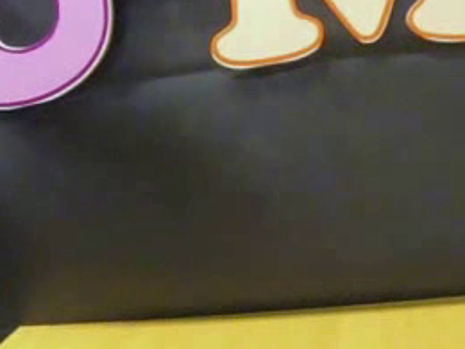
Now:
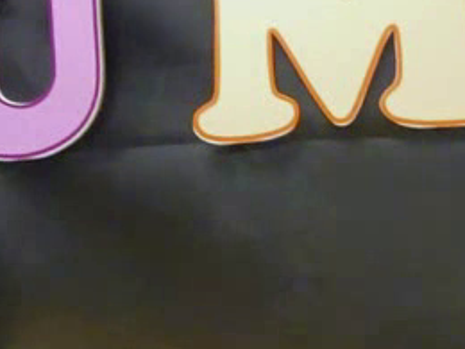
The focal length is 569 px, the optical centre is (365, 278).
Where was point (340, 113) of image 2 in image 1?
[366, 30]
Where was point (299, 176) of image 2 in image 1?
[327, 97]
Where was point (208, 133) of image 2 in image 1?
[228, 58]
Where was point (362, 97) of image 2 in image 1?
[387, 14]
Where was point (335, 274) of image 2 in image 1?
[372, 199]
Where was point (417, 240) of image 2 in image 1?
[455, 159]
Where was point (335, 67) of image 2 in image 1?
out of view
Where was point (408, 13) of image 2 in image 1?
out of view
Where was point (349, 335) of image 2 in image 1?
[390, 262]
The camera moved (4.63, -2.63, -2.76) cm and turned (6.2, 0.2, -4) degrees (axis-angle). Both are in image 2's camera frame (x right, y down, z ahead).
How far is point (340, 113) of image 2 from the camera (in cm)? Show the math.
Same point in image 1: (366, 30)
Lens distortion: too large to triangulate
Depth by eye ~ 61.4 cm
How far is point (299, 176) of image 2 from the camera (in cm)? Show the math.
Same point in image 1: (327, 97)
Lens distortion: too large to triangulate
Depth by eye ~ 63.3 cm
